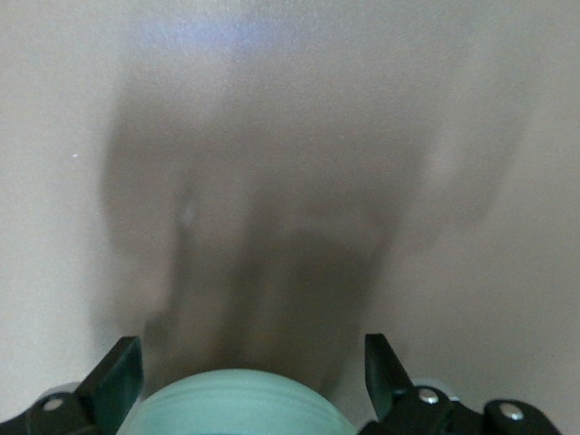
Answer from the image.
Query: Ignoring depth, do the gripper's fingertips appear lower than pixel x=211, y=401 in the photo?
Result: no
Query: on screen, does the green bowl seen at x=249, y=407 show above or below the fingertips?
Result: below
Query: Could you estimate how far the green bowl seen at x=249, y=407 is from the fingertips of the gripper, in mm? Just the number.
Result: 31
